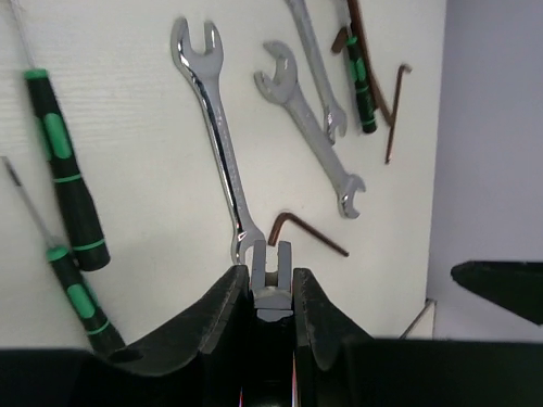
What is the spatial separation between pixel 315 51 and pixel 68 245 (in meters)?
0.254

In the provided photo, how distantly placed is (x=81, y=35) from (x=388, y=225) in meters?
0.439

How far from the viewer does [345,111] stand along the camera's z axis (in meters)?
0.429

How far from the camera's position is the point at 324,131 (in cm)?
39.4

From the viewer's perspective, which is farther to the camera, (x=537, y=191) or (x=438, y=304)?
(x=438, y=304)

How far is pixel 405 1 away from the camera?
1.658 ft

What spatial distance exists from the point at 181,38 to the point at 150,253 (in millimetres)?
129

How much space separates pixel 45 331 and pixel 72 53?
5.45 inches

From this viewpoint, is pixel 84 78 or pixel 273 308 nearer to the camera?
pixel 273 308

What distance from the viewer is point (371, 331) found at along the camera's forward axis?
0.566 meters

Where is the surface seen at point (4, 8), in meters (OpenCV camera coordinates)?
(-0.112, -0.082, 0.186)

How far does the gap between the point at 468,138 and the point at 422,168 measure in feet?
0.418

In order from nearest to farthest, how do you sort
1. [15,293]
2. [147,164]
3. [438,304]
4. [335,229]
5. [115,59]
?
[15,293] < [115,59] < [147,164] < [335,229] < [438,304]

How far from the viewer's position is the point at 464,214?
2.389ft

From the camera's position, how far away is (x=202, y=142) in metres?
0.283

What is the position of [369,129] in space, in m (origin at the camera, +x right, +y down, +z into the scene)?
(0.102, -0.076, 0.443)

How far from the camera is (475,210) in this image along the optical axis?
715 millimetres

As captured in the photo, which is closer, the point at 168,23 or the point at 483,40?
the point at 168,23

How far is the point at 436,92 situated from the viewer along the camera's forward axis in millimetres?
637

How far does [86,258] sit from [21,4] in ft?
0.384

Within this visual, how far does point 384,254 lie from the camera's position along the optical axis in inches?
22.13

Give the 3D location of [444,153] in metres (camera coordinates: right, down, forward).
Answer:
(0.298, -0.085, 0.724)

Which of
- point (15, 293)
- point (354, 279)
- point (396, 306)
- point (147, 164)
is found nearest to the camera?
point (15, 293)
